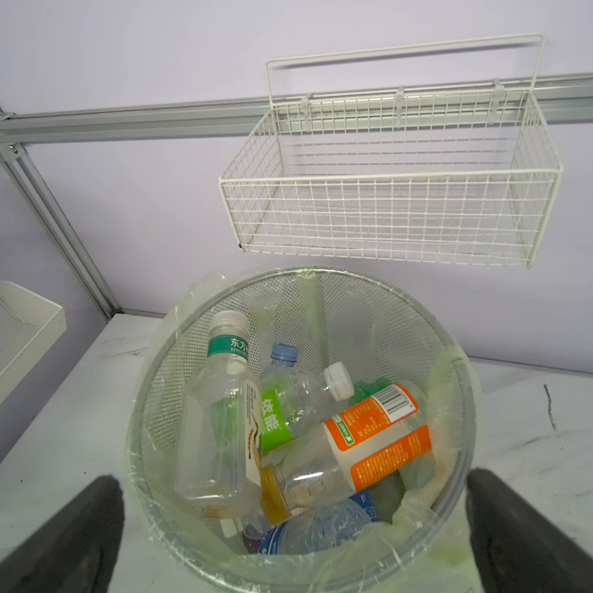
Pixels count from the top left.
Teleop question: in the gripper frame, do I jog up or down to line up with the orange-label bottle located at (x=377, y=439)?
down
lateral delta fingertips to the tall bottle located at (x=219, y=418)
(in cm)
left 5.7 cm
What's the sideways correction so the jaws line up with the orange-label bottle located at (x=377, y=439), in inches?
right 2.8 in
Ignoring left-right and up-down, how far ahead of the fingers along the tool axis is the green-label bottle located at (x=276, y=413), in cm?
approximately 18.5 cm
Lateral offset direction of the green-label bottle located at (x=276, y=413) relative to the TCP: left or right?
left
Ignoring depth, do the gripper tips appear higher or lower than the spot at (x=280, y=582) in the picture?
higher
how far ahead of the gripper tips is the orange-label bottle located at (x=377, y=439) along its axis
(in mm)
approximately 149 mm
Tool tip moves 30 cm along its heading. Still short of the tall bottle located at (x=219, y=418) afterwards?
no
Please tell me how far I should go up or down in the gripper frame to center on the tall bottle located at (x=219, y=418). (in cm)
down 12.8 cm
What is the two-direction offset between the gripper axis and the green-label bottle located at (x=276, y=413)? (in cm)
left 1.3 cm / down 15.7 cm
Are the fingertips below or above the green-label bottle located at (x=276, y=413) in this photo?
below
